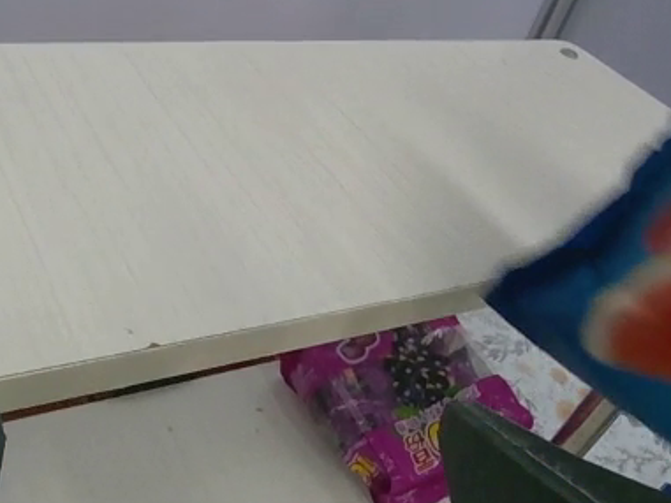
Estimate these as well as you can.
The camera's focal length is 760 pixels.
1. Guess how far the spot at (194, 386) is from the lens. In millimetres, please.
About 578 millimetres
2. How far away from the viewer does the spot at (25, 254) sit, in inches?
About 9.2 inches
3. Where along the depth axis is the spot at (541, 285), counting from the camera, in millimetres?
About 278 millimetres
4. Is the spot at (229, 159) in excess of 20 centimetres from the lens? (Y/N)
Y
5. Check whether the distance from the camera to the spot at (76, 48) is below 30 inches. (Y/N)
Y
